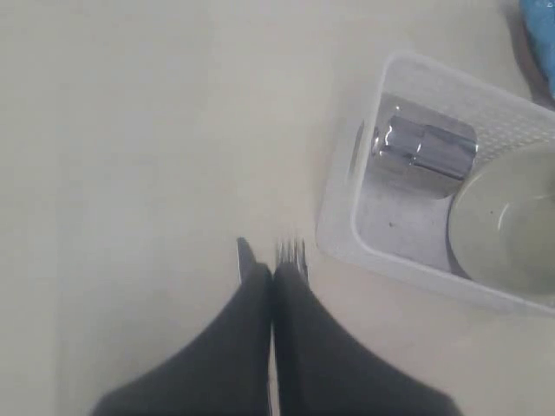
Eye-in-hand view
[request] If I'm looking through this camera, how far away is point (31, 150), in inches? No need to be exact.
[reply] Looks like 12 in.
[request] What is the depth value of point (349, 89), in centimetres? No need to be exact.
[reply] It's 40 cm away.
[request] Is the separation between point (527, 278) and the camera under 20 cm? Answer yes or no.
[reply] no
